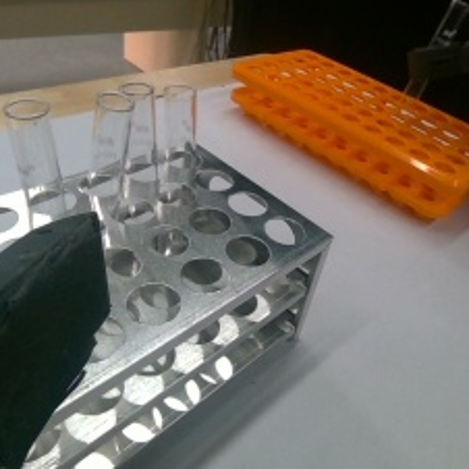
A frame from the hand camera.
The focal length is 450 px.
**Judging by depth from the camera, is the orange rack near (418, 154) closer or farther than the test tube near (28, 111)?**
farther

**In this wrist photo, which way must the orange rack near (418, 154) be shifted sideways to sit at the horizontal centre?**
left

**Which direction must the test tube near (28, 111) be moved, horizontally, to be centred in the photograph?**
right

